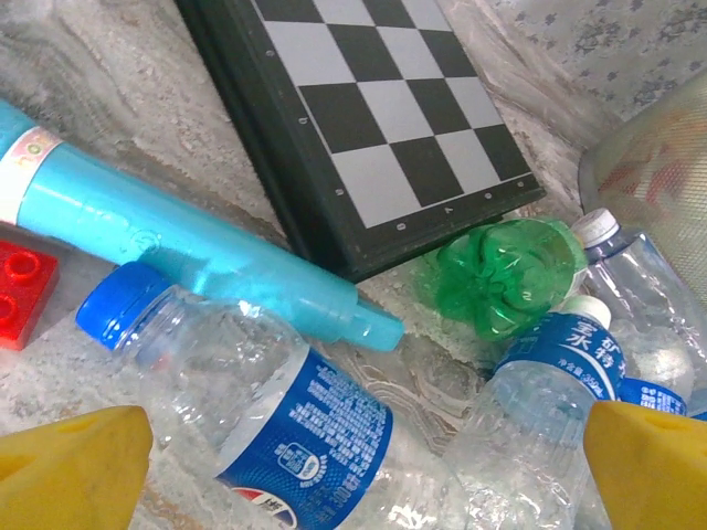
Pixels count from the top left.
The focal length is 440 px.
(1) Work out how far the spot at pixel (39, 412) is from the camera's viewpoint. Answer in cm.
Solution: 15.1 cm
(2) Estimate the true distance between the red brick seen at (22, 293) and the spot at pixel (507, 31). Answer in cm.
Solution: 49.1 cm
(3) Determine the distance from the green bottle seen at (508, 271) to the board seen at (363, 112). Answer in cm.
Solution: 11.3 cm
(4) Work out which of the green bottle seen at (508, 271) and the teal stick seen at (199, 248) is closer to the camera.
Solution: The teal stick
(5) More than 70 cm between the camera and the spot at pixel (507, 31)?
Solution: No
